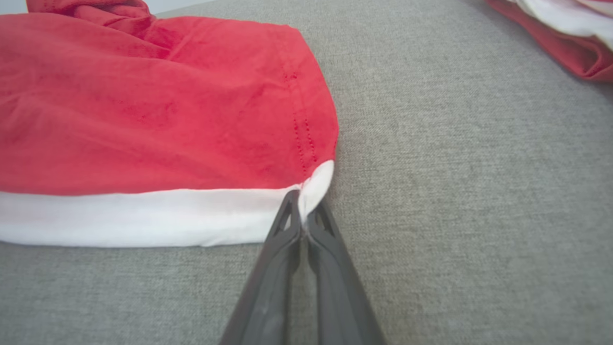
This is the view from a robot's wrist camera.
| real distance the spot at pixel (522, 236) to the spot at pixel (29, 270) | 21 cm |
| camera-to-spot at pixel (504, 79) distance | 13 cm |
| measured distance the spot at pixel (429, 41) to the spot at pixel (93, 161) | 20 cm |
